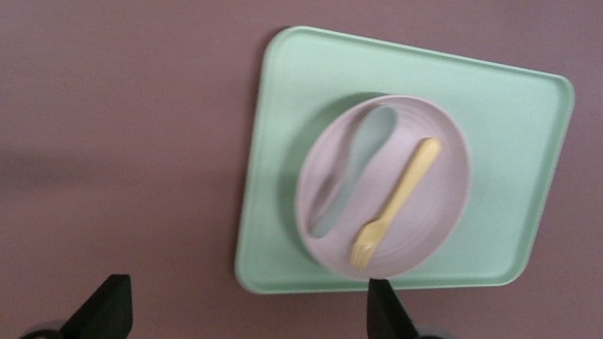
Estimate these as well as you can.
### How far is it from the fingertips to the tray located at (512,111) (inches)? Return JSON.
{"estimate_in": 16.4}

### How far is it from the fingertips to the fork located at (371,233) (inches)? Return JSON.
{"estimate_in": 10.9}

